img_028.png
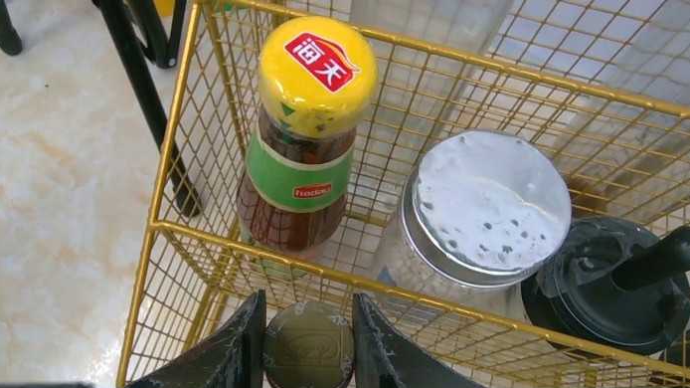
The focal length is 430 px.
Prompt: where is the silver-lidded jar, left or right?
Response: Right.

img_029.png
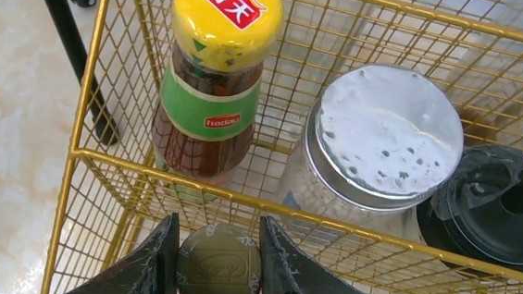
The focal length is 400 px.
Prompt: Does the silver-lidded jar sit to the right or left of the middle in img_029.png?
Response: Right.

